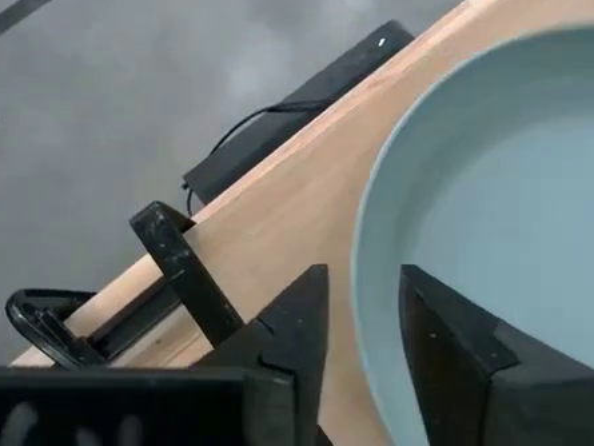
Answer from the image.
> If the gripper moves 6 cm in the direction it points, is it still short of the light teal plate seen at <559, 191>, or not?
No.
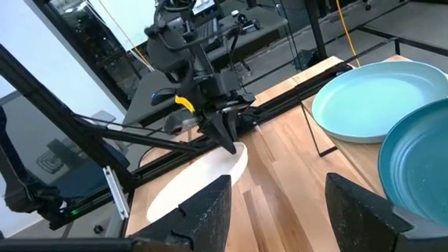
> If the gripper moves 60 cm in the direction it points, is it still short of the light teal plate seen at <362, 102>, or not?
No.
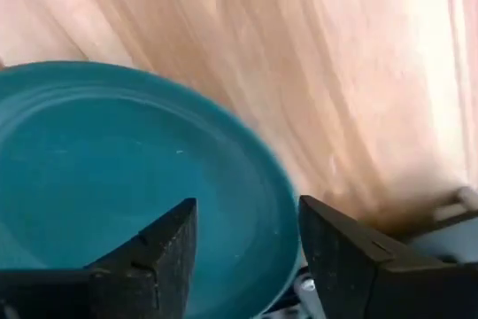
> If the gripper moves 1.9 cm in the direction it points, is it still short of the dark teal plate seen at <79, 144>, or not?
Yes.
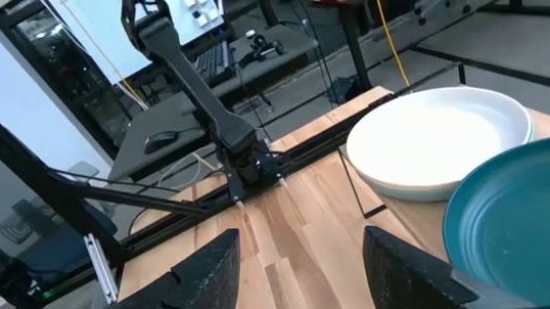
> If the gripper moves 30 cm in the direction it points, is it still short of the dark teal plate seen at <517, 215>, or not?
No.
